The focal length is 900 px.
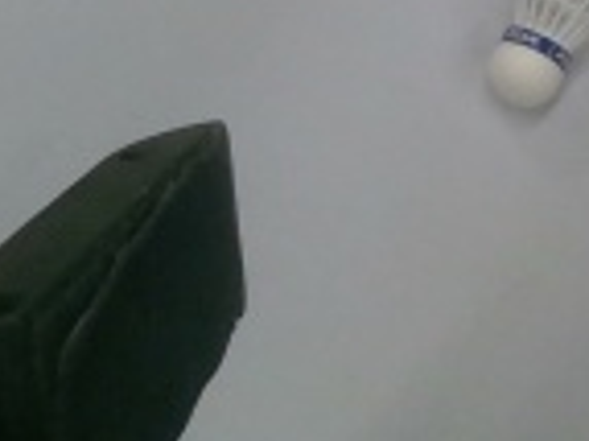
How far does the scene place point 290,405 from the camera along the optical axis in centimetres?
27.6

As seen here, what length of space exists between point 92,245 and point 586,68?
27.7 centimetres

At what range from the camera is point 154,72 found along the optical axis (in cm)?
30.4

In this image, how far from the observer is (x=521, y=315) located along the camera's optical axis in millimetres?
288

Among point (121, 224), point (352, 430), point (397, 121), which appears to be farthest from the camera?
point (397, 121)

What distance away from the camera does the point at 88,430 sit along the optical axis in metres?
0.074

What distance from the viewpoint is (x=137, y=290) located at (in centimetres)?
8.0

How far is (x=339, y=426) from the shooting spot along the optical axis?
0.902 feet

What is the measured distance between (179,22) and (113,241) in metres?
0.243

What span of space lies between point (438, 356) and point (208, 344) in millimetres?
200

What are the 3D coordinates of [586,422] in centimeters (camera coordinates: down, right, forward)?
(6.5, 9.2, 27.9)

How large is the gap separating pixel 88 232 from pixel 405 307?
0.217 meters

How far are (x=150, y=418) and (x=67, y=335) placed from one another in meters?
0.015

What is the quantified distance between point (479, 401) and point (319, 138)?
99mm

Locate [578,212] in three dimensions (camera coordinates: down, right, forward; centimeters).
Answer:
(-0.2, 9.8, 30.1)

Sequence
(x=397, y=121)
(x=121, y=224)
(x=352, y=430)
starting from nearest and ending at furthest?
(x=121, y=224) → (x=352, y=430) → (x=397, y=121)

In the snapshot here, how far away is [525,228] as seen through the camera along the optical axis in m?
0.297

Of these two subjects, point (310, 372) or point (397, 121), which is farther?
point (397, 121)

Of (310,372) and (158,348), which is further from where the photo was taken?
(310,372)

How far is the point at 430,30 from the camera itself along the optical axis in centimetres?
31.7

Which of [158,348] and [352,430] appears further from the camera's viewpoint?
[352,430]

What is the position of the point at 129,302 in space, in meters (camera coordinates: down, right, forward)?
(0.006, -0.013, 0.078)

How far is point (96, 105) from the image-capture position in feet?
0.980
